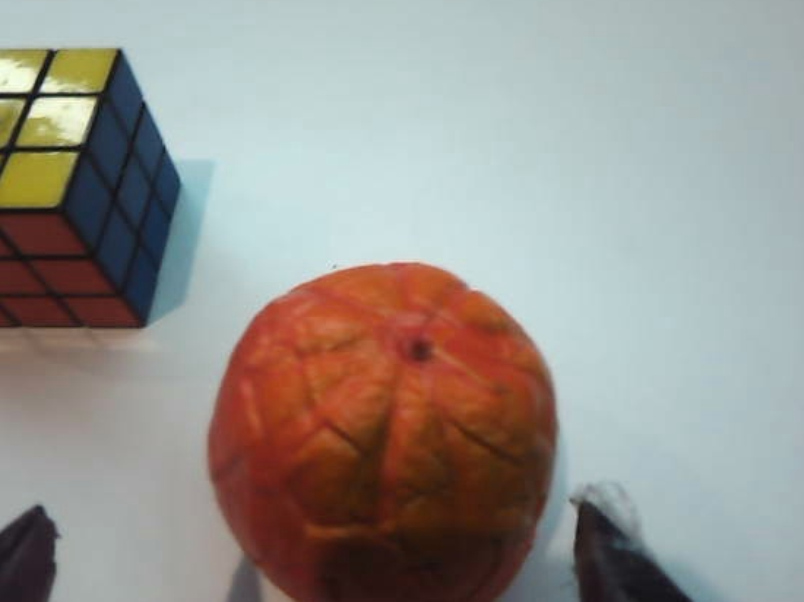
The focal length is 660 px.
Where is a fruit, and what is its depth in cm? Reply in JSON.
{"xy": [380, 444], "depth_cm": 10.7}
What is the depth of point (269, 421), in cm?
11.3
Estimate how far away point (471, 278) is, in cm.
20.7
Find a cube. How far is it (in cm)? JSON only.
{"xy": [43, 184], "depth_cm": 15.9}
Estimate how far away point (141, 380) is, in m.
0.19
